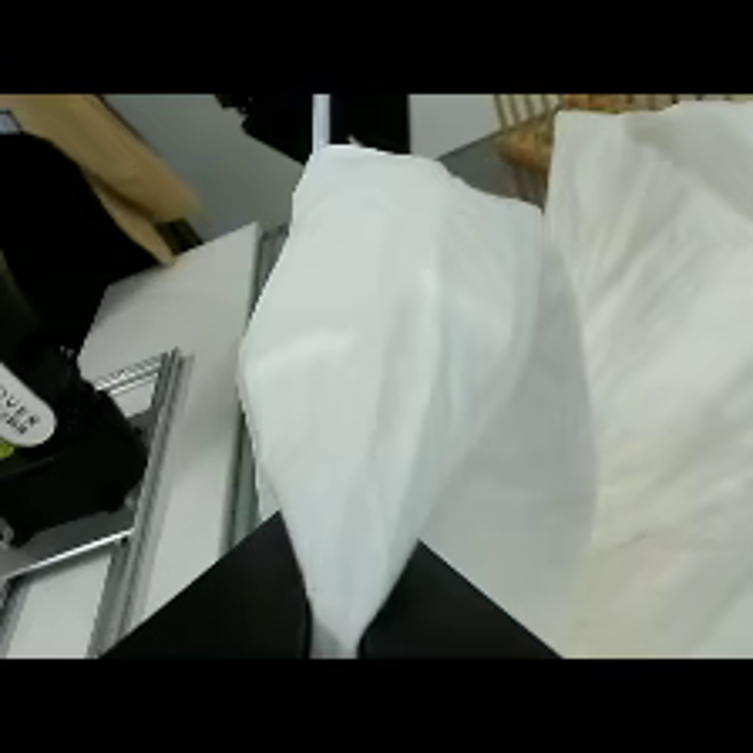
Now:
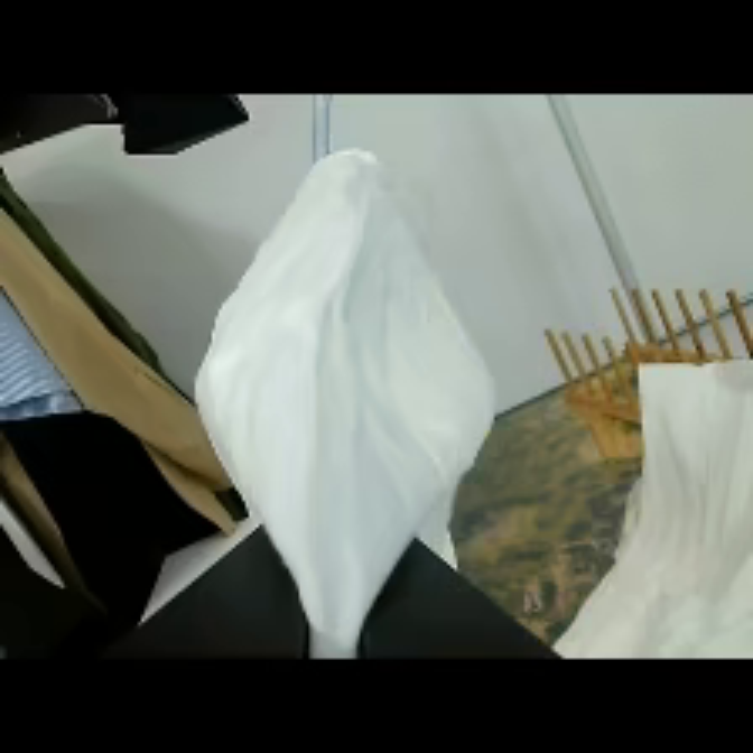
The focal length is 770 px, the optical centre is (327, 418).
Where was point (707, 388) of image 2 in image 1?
[613, 136]
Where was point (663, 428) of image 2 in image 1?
[569, 174]
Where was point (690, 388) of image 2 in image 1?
[599, 136]
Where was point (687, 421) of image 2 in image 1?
[590, 169]
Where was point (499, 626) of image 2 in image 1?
on the gripper
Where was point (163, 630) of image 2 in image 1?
on the gripper
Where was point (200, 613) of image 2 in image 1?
on the gripper
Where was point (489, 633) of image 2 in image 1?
on the gripper
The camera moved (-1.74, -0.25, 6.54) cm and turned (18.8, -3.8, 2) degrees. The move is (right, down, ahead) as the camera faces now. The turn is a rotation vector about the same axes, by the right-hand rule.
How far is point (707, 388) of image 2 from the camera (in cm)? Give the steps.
In image 1: (613, 136)
Lens distortion: small
Without the rotation = (613, 136) rotated by (-18.8, 3.8, -2) degrees = (647, 387)
Parallax in x = 647 - 707 = -60 px
Pixels from centre = 647 - 327 = 320 px
Depth = (focal length * move right - pixels from centre * move ahead) / parallax = (770 * (-1.74) - 320 * 6.54) / (-60) = (-1339.8 - 2092.8) / (-60) = -3432.6 / (-60) = 57.2 cm
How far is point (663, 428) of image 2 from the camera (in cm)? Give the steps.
In image 1: (569, 174)
Lens distortion: small
Without the rotation = (569, 174) rotated by (-18.8, 3.8, -2) degrees = (609, 423)
Parallax in x = 609 - 663 = -54 px
Pixels from centre = 609 - 327 = 282 px
Depth = (focal length * move right - pixels from centre * move ahead) / parallax = (770 * (-1.74) - 282 * 6.54) / (-54) = (-1339.8 - 1844.28) / (-54) = -3184.08 / (-54) = 59.0 cm
